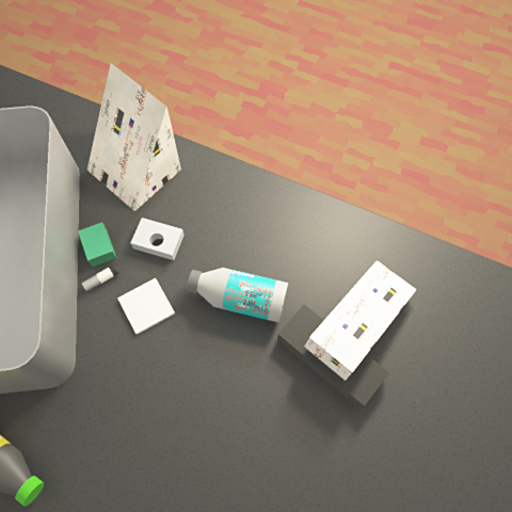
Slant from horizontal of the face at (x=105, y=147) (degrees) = 57°
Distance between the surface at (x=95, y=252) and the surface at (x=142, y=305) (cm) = 10.0 centimetres
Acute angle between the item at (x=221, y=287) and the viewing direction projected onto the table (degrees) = 77°
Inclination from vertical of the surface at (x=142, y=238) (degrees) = 90°
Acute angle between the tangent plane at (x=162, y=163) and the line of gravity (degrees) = 0°
